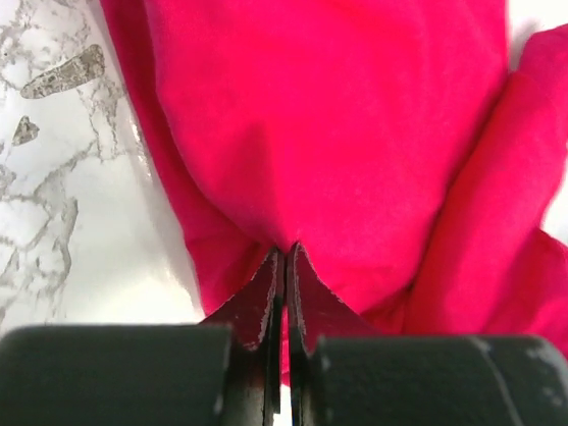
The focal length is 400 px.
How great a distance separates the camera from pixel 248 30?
0.143 m

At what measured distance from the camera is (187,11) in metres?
0.129

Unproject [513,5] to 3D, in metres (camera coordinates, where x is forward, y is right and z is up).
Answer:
(0.243, 0.144, 0.130)

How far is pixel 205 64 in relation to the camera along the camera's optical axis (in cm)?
13.8

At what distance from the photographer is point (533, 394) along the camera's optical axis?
30 millimetres

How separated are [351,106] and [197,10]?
8.3 centimetres

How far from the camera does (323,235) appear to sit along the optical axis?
19.0cm

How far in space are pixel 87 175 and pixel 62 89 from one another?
28 millimetres

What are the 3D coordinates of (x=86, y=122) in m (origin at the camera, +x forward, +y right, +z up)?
(0.128, -0.063, 0.029)

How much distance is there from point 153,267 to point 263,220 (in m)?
0.046

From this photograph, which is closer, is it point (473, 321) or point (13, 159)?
point (13, 159)

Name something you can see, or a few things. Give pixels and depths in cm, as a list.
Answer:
- pink cloth (346,112): 18.5 cm

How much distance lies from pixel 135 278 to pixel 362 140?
120 mm

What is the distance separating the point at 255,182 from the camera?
0.155 meters

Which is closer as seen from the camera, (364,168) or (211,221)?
(211,221)

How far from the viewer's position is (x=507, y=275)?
9.15 inches

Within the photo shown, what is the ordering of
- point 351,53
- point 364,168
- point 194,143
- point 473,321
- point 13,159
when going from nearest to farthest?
point 13,159 < point 194,143 < point 351,53 < point 364,168 < point 473,321

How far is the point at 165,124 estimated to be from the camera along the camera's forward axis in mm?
140
